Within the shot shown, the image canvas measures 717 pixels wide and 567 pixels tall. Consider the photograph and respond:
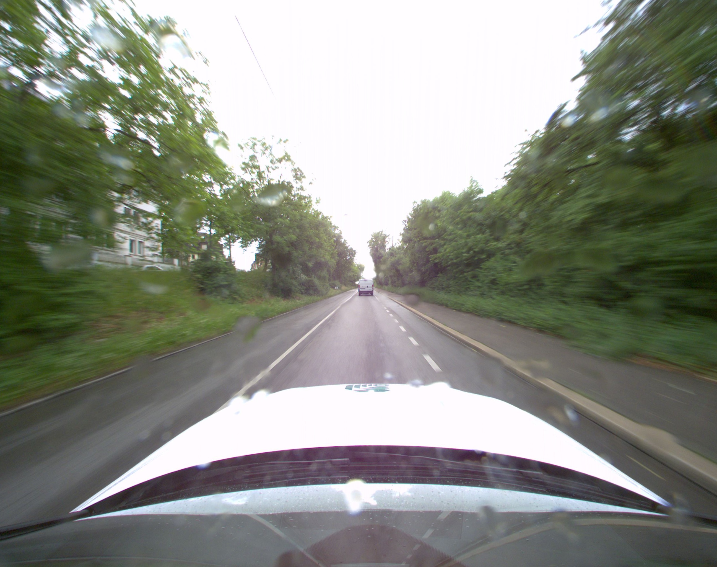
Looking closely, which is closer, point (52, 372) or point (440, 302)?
point (52, 372)

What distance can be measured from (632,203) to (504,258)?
5.85 metres

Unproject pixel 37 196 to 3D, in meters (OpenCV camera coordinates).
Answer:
(-6.21, -1.60, 5.12)

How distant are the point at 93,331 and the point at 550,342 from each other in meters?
11.1

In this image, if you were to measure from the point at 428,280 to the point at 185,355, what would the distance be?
798 inches

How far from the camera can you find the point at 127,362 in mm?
5989

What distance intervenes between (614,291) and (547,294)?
2073 mm

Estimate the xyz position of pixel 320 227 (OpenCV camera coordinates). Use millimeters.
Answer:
(-3841, -4820, 23963)

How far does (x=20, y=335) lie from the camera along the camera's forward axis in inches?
208

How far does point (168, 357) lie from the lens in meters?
6.80

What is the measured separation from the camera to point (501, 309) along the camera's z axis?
27.6 feet

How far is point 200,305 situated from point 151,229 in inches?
184

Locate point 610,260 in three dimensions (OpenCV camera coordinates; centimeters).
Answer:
(524, -44, 570)

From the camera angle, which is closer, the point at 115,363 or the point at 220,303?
the point at 115,363

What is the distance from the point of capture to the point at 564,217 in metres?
6.60

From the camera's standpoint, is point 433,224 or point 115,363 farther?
point 433,224

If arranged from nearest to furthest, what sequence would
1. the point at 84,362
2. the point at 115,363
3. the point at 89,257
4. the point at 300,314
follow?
the point at 84,362, the point at 115,363, the point at 89,257, the point at 300,314

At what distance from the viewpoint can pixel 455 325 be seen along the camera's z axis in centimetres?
833

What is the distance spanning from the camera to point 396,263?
33256 mm

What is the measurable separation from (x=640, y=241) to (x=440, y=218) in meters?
10.4

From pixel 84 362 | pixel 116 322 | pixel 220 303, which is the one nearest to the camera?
pixel 84 362

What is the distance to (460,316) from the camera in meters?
10.2

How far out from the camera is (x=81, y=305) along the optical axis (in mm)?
5943
